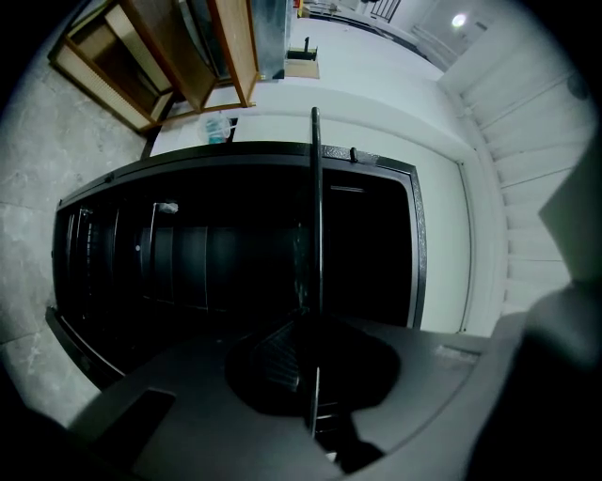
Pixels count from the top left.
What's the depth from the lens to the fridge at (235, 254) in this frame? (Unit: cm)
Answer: About 41.0 centimetres from the camera.
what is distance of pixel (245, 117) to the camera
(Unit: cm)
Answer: 68.9 centimetres, roughly.
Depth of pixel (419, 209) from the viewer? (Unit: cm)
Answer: Pixel (419, 209) sits about 16.4 centimetres away.
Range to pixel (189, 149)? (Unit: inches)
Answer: Pixel (189, 149) sits about 5.3 inches away.
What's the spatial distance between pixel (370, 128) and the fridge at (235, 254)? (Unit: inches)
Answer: Straight line: 44.4 inches.
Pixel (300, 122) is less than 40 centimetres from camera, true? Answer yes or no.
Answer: No
